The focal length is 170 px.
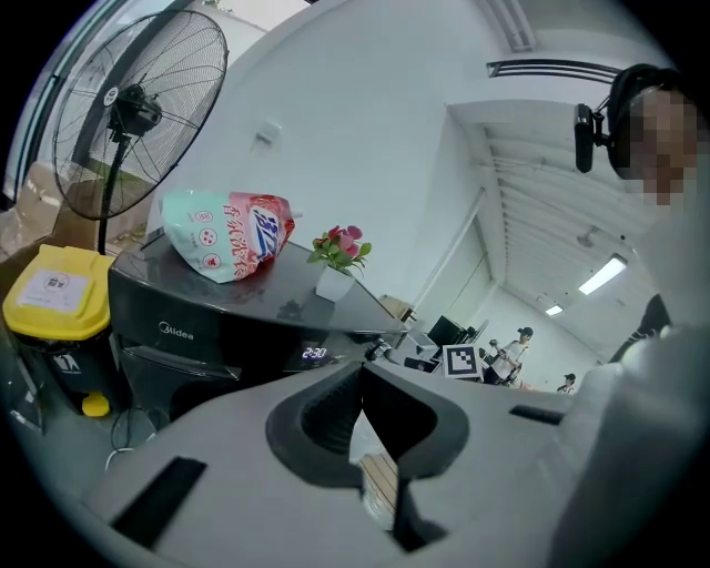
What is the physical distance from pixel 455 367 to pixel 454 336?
2.288 m

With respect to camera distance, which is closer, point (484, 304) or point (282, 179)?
point (282, 179)

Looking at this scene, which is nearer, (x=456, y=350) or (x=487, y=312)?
(x=456, y=350)

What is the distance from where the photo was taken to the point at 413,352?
1363mm

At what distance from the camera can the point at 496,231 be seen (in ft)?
7.783

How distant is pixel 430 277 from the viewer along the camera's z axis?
1.886 meters

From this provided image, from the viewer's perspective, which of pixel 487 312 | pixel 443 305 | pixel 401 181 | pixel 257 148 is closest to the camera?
pixel 257 148

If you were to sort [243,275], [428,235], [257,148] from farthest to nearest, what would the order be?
[428,235] > [257,148] > [243,275]

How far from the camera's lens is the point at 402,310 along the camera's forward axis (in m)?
1.805

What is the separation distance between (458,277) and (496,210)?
1283 millimetres

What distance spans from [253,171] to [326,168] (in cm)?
38.3

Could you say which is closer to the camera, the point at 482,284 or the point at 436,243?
the point at 436,243

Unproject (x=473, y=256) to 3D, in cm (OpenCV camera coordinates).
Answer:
(211.9, -45.7, 269.8)

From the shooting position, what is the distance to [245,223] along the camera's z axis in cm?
22.0

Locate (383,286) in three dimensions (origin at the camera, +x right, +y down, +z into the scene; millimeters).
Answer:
(235, 47, 1516)

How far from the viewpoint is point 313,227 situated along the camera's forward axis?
950 mm

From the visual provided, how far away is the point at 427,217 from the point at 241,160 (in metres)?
1.430

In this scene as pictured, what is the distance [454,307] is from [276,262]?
3.816 meters

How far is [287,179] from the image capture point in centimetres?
74.6

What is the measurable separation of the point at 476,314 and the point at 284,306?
18.456 feet

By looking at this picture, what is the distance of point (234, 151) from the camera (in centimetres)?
54.9

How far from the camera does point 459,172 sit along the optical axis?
4.347 ft

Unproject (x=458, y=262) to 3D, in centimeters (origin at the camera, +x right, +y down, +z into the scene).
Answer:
(161.5, -30.9, 242.6)
